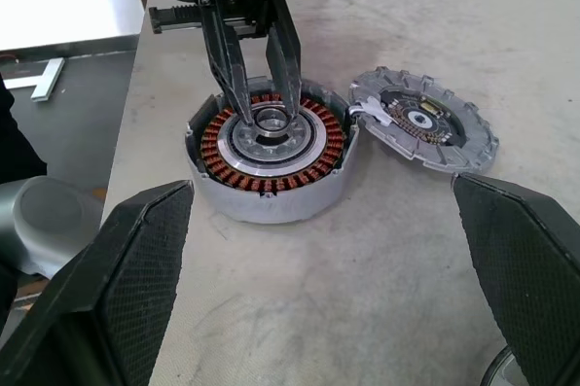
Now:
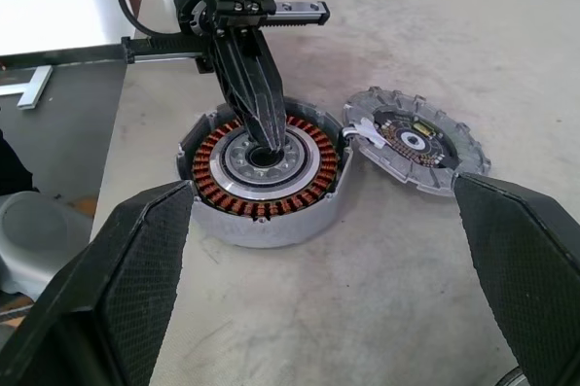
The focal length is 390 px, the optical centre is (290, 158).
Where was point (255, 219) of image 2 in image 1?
[262, 194]
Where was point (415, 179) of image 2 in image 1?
[421, 156]
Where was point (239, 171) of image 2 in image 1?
[247, 150]
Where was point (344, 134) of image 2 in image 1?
[351, 112]
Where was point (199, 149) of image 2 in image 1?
[208, 128]
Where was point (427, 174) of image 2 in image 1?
[434, 151]
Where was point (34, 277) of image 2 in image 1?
[52, 258]
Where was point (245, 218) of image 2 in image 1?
[252, 194]
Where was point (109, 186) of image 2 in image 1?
[121, 166]
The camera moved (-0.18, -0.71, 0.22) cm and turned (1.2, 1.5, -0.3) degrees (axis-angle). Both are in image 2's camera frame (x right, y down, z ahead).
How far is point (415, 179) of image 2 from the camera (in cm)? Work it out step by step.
Match in image 1: (421, 156)
Lens distortion: small
With the camera's turn undone = (421, 156) rotated by (-1.2, -1.5, 0.3) degrees = (410, 165)
Shift in y = 165 - 179 = -14 px
Pixels from centre = 165 - 158 = 7 px
Depth = (focal length · move down - pixels from centre · move ahead) / shift = (390 · (-0.71) - 7 · 0.22) / (-14) = (-276.9 - 1.54) / (-14) = -278.44 / (-14) = 19.9 cm
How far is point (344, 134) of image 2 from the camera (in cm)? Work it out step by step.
Match in image 1: (351, 112)
Lens distortion: small
With the camera's turn undone = (351, 112) rotated by (-1.2, -1.5, 0.3) degrees = (341, 121)
Shift in y = 121 - 134 = -13 px
Pixels from centre = 121 - 158 = -37 px
Depth = (focal length · move down - pixels from centre · move ahead) / shift = (390 · (-0.71) - (-37) · 0.22) / (-13) = (-276.9 - (-8.14)) / (-13) = -268.76 / (-13) = 20.7 cm
